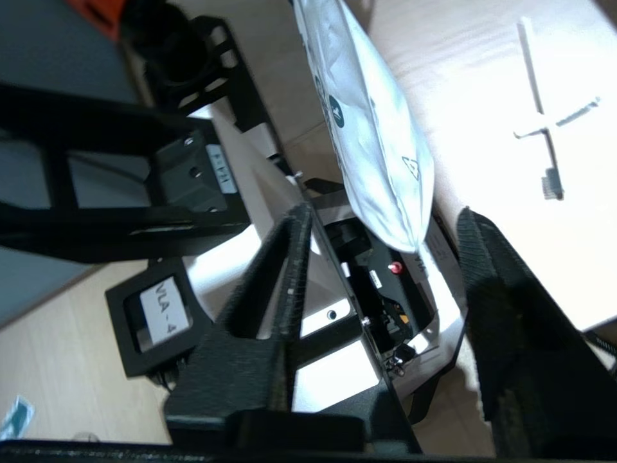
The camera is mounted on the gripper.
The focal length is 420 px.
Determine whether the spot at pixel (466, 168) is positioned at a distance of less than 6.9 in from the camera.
No.
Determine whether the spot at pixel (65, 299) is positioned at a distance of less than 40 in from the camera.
No.
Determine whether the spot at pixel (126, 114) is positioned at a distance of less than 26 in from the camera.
Yes.
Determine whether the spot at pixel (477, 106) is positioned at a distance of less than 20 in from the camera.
Yes.
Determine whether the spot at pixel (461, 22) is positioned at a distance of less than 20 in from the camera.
Yes.
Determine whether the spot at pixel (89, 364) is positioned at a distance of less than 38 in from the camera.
No.
